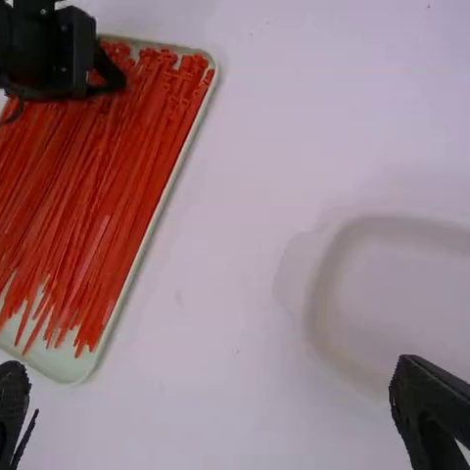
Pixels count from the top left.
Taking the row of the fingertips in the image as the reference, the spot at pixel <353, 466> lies below it.
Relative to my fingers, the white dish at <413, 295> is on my right.
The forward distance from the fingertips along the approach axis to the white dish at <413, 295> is 7.4 in.
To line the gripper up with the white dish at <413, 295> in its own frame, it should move 6.4 in right and 4.0 in down.
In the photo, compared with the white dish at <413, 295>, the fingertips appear lower.
